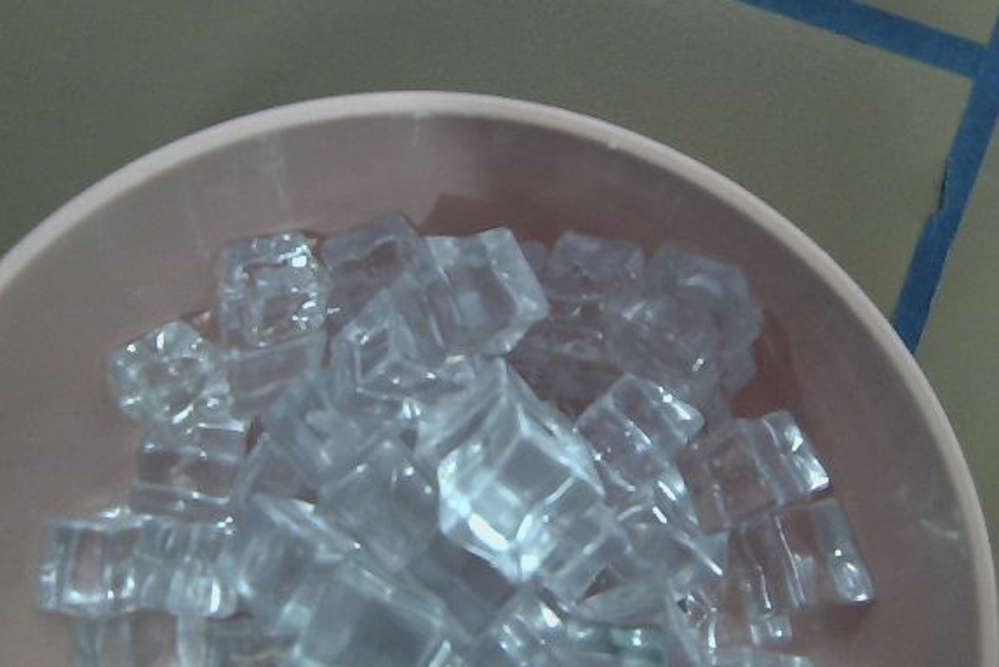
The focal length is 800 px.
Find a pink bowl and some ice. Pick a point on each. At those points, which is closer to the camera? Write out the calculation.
Pink bowl: pixel (117, 263), depth ≈ 15.0 cm
Ice: pixel (86, 572), depth ≈ 17.8 cm
Comparison: 15.0 < 17.8
Closer to the camera: pink bowl
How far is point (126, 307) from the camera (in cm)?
16.5
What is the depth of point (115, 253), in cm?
14.7
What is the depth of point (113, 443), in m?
0.185
